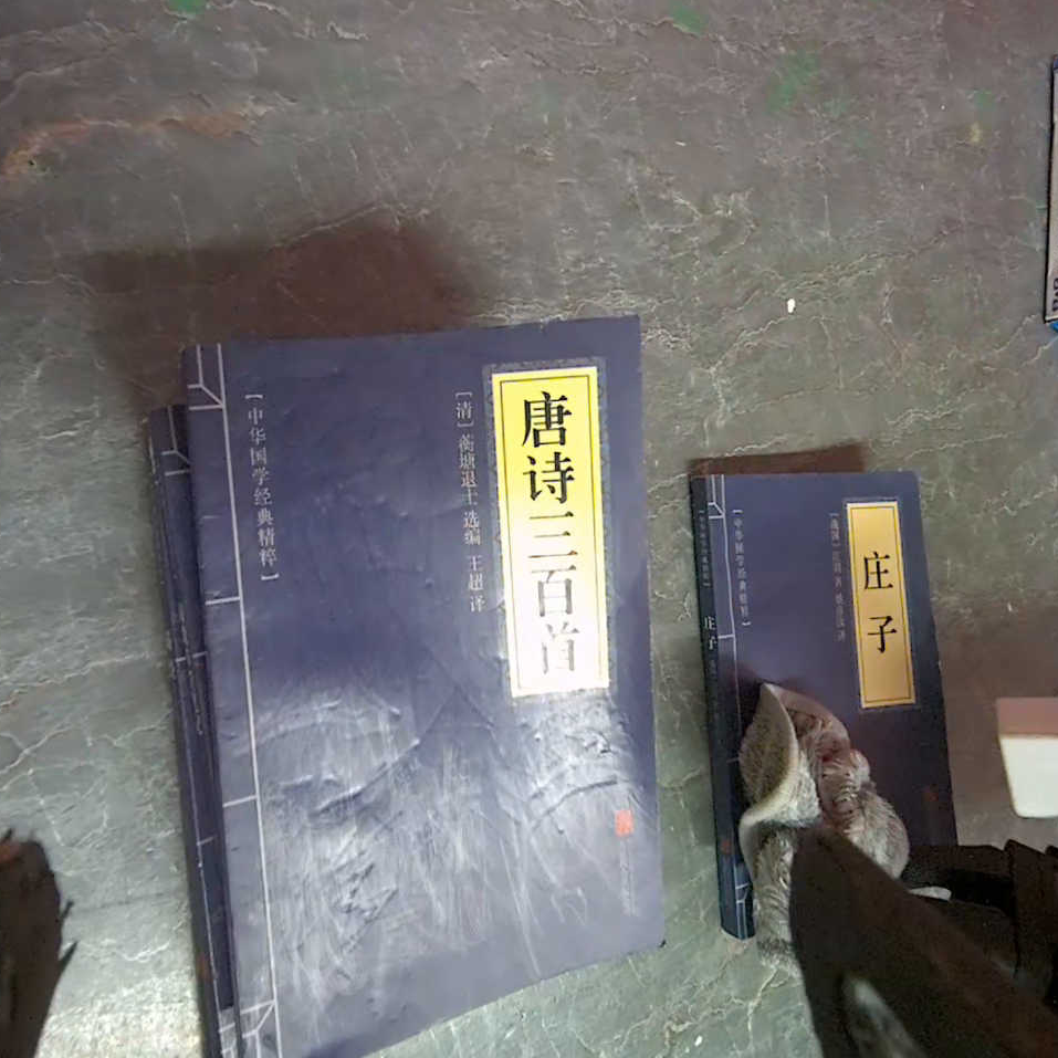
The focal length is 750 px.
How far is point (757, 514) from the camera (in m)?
0.347
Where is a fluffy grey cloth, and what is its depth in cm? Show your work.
Pixel: (806, 776)
Endpoints: (739, 825), (885, 799)
Size in pixels = sqrt((885 - 739)^2 + (825 - 799)^2) = 148 px
Real size: about 6.0 cm
Depth = focal length * real size / size in pixels = 750 * 6.0 / 148 = 30.4 cm
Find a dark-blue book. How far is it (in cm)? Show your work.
Pixel: (416, 477)
Endpoints: (214, 721), (650, 694)
Size in pixels = sqrt((650 - 214)^2 + (721 - 694)^2) = 437 px
Real size: about 12.8 cm
Depth = focal length * real size / size in pixels = 750 * 12.8 / 437 = 22.0 cm
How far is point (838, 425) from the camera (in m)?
0.393
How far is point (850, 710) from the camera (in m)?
0.358
